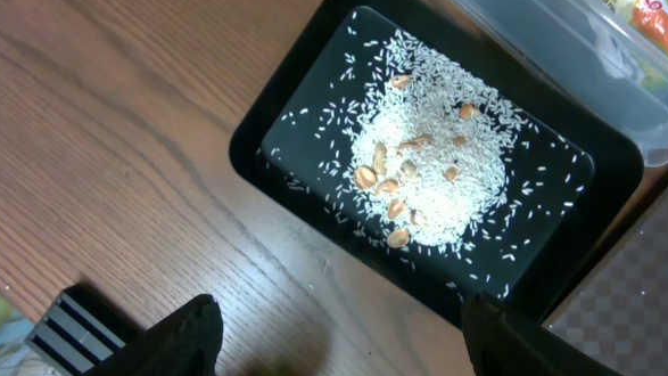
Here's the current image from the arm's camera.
**Estimate how far from the lens pixel (527, 106) is.**
About 302 mm

**Need depth of pixel (503, 336) from the camera.**
About 72 mm

**Camera distance of pixel (368, 280)?**
About 324 mm

**Pixel (497, 14) is how far from the camera?**
About 293 mm

